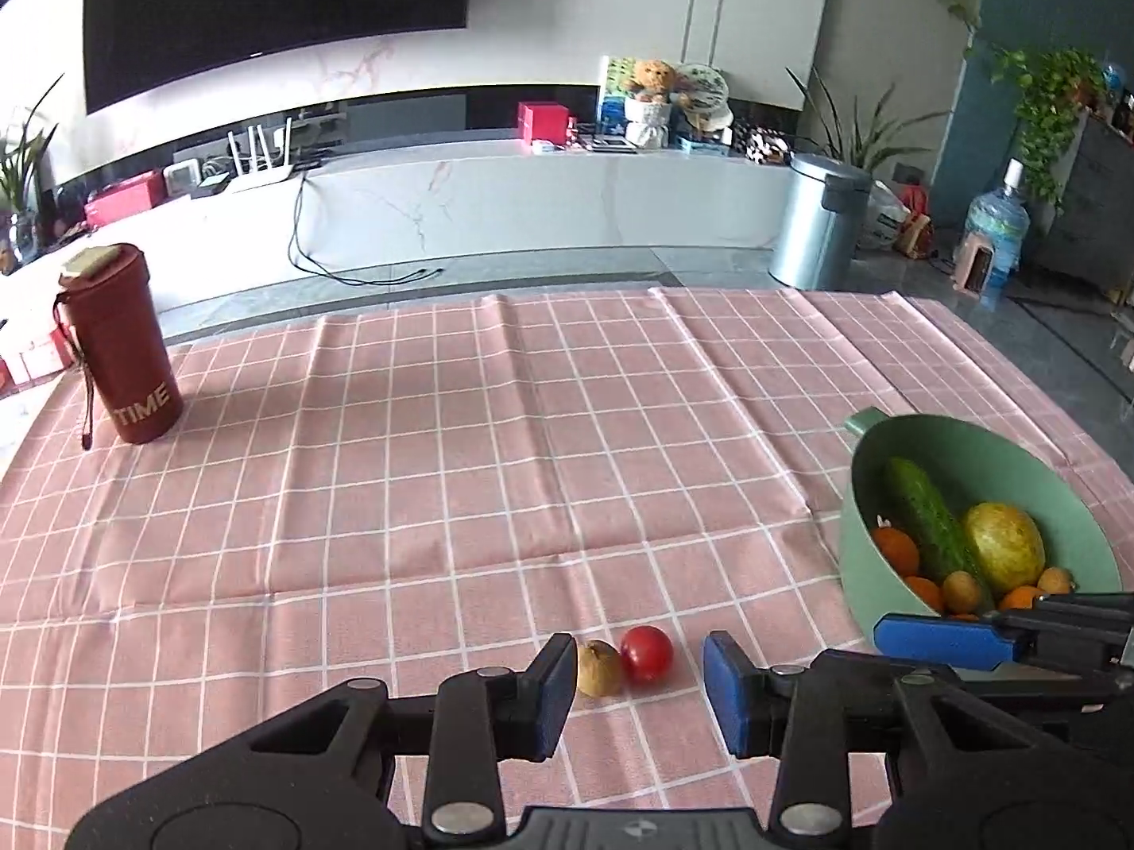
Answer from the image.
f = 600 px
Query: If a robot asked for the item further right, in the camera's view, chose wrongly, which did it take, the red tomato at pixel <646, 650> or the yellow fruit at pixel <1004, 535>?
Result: the red tomato
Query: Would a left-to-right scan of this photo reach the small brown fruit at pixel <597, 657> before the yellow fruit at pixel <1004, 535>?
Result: yes
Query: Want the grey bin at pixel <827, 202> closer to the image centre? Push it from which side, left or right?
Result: right
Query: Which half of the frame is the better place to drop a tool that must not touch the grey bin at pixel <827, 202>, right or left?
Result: left
